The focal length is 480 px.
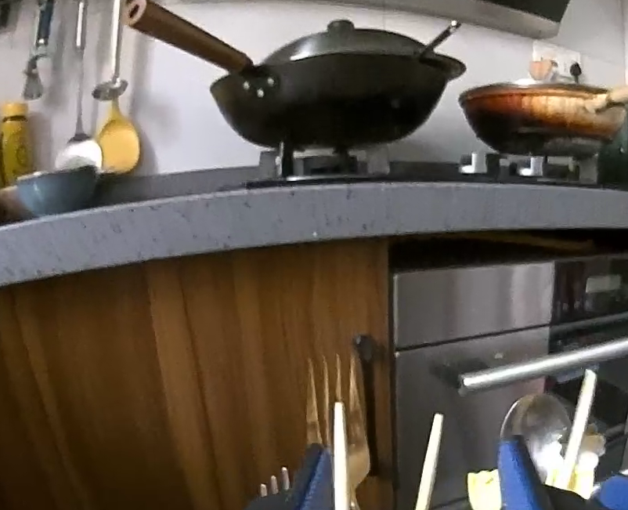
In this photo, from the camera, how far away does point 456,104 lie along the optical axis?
41.25 inches

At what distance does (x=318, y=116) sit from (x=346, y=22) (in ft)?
0.691

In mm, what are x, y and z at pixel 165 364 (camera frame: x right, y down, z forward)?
(-131, 89, 398)

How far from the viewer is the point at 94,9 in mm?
798

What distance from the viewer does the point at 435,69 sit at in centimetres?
61.6

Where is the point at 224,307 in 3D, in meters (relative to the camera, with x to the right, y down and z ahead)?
(-0.077, 0.043, 0.407)

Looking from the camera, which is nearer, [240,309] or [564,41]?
[240,309]

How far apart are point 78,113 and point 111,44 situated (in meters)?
0.141

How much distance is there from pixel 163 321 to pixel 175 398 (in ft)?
0.229

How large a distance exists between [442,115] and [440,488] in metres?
0.823

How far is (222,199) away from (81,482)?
292 millimetres

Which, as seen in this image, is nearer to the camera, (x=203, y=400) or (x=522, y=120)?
(x=203, y=400)

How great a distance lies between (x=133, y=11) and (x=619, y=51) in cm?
136.0

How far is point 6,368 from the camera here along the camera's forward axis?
0.357 m

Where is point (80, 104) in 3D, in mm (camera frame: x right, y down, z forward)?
(-458, -298, 823)

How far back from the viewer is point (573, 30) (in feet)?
3.645

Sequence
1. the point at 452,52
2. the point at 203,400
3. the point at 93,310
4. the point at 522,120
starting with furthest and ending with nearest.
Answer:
the point at 452,52 → the point at 522,120 → the point at 203,400 → the point at 93,310

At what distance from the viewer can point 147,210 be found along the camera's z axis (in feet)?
1.157

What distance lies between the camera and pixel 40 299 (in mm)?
361

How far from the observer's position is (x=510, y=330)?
49.4cm

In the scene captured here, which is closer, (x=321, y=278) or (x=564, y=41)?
(x=321, y=278)

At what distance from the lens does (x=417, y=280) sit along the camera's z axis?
0.454 m

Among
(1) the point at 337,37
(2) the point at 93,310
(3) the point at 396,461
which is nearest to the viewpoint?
(2) the point at 93,310
